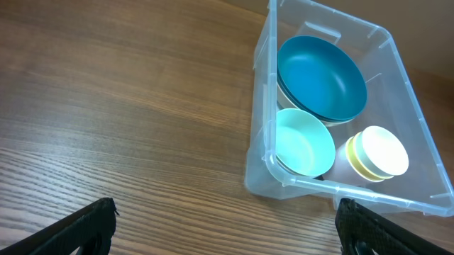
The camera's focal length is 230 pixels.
- State the distance between the gripper fingertips and the container located at x=416, y=190.
[a] 38.7 cm
[b] 56.7 cm
- [a] 38.7 cm
